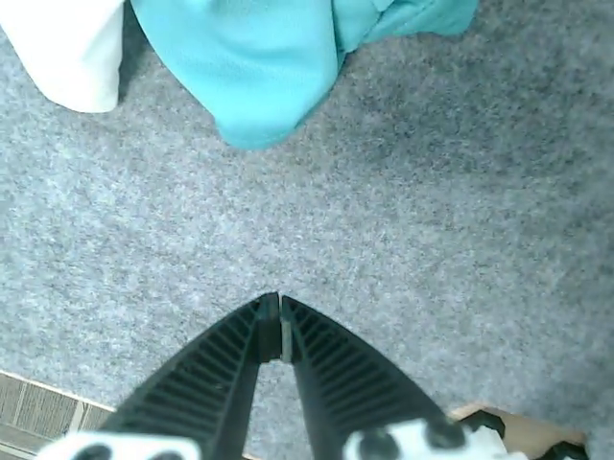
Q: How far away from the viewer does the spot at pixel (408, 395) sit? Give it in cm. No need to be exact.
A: 9
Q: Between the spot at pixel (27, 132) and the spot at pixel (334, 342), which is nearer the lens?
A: spot at pixel (334, 342)
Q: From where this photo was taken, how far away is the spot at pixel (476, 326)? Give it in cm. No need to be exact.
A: 21
